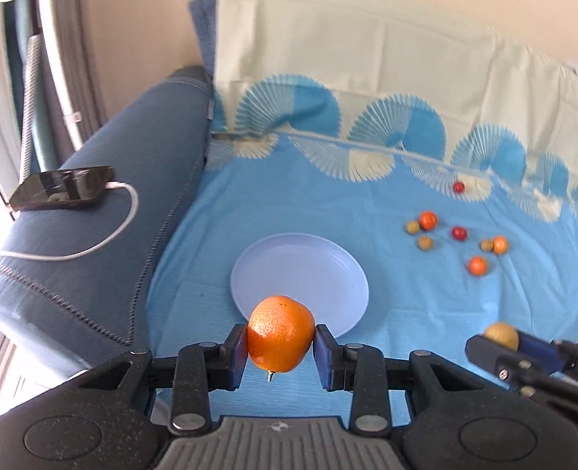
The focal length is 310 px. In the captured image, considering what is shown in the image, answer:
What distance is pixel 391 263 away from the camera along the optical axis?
0.507 m

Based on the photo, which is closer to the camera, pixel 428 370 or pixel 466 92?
pixel 428 370

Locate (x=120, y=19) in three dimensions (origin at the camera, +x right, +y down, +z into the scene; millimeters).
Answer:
(-518, -692, 691)

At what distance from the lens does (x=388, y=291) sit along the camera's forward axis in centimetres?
46.2

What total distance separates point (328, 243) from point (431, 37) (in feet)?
1.937

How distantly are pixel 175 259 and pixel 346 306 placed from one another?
272mm

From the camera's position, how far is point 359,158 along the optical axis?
71.8cm

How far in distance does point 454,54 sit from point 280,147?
517mm

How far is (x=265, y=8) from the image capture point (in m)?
0.582

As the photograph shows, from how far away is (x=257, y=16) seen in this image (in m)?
0.591

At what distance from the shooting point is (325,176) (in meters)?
0.661

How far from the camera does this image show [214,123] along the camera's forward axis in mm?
704

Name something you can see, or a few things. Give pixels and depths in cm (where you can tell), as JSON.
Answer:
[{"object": "orange tangerine", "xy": [281, 333], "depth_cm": 13.0}, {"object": "dark blue cushion", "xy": [116, 237]}, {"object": "phone", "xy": [62, 189], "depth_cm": 32.0}, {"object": "empty pale blue plate", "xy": [299, 270], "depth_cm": 47.0}]

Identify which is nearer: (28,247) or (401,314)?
(28,247)

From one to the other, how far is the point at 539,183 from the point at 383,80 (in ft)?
1.956

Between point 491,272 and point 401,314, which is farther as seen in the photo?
point 491,272

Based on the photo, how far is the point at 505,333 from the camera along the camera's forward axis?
0.503 ft

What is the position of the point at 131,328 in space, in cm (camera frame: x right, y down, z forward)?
(-19.1, 11.1, 33.0)
